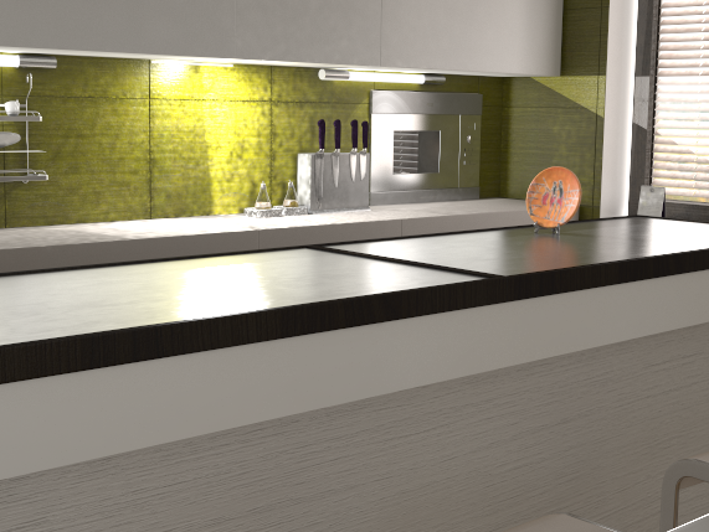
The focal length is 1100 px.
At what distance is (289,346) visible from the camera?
193 cm

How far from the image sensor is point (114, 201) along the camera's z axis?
3717 mm

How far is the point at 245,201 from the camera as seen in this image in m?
4.08

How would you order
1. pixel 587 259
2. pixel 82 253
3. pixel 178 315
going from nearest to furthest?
1. pixel 178 315
2. pixel 587 259
3. pixel 82 253

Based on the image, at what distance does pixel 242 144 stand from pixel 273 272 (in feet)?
5.79

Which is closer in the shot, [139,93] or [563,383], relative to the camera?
[563,383]

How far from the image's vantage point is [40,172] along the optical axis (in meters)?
3.53

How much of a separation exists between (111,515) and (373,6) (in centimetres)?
245

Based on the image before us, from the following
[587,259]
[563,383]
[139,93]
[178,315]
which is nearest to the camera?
[178,315]

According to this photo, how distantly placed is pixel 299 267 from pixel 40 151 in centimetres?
145

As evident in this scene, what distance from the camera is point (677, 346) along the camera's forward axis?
3175mm

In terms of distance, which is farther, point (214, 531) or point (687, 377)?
point (687, 377)

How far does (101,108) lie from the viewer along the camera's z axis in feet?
11.9

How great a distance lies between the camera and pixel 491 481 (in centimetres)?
267

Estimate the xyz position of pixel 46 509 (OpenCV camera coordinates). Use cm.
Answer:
(-52, 41, 188)

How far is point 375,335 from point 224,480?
1.34 ft

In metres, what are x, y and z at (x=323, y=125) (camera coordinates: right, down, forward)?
(-0.11, -0.52, 4.08)

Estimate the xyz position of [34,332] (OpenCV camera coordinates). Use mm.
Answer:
(-490, 102, 1695)

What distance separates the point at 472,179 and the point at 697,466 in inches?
105

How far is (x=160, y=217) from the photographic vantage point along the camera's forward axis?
12.6 feet

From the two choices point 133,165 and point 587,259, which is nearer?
point 587,259

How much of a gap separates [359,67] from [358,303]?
2.25 m

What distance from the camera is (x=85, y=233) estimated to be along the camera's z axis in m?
3.37
